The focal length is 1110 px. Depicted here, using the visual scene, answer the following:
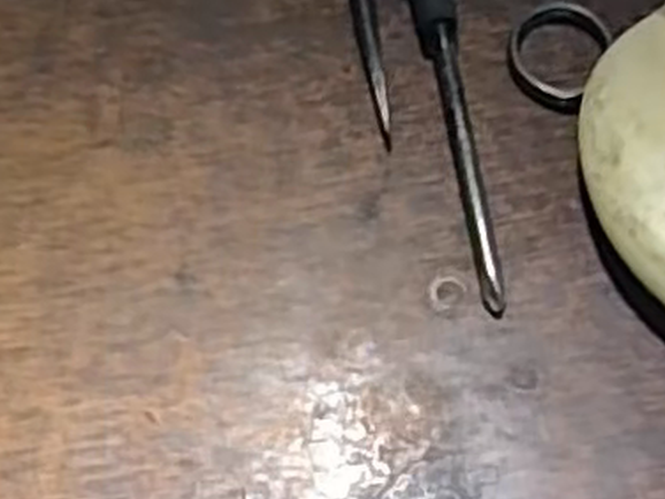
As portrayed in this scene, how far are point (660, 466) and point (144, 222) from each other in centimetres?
12.0

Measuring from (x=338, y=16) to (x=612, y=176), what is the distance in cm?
8.1

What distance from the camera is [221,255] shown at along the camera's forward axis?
0.788 feet

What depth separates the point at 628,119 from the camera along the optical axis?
23.1 centimetres

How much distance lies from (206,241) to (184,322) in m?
0.02

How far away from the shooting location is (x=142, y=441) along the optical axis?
0.22 meters

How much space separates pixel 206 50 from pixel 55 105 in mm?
37

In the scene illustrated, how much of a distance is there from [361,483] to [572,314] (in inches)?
2.23

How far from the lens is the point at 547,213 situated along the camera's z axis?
0.786 feet

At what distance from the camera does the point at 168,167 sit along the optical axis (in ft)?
0.83

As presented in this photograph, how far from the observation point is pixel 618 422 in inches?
8.47

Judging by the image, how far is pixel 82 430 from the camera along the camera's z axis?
0.22 meters

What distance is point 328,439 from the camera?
0.22 meters

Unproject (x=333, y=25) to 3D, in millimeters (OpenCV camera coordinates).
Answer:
(0, -52, 269)

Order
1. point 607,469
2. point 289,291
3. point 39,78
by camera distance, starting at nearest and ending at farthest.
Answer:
point 607,469 → point 289,291 → point 39,78

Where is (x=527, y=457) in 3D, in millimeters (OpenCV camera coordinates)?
(38, 41, 212)

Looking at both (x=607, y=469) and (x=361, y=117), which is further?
(x=361, y=117)

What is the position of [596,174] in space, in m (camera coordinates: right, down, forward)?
(0.054, -0.015, 0.229)

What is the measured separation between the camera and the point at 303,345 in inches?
8.97

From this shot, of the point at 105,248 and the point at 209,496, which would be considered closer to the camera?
the point at 209,496

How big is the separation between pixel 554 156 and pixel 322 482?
0.09m

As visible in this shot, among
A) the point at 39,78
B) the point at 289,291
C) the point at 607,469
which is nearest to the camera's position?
the point at 607,469

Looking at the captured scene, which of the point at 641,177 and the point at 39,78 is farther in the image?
the point at 39,78
